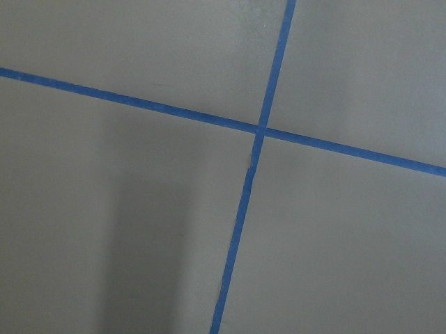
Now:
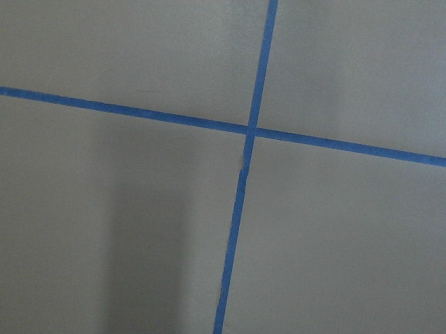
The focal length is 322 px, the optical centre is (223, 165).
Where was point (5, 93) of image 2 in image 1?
[19, 78]
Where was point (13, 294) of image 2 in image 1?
[14, 278]
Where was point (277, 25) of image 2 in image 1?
[292, 27]
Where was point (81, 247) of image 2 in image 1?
[84, 235]
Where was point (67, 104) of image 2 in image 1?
[80, 93]
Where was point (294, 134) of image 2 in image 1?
[303, 136]
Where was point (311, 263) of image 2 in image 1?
[313, 265]
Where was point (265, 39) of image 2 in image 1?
[280, 40]
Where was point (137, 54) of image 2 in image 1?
[153, 48]
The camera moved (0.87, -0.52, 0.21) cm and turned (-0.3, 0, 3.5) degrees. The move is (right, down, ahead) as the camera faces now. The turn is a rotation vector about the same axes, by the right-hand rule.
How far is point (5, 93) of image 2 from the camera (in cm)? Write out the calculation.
Match in image 1: (19, 78)
Lens distortion: small
With the camera's turn undone = (19, 78) rotated by (0.3, 0, -3.5) degrees = (14, 89)
Parallax in x = 14 - 5 = 9 px, too small to triangulate
Depth by eye: about 37.1 cm
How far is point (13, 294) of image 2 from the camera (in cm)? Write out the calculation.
Match in image 1: (14, 278)
Lens distortion: small
With the camera's turn undone = (14, 278) rotated by (0.3, 0, -3.5) degrees = (22, 289)
Parallax in x = 22 - 13 = 9 px, too small to triangulate
Depth by eye: about 37.3 cm
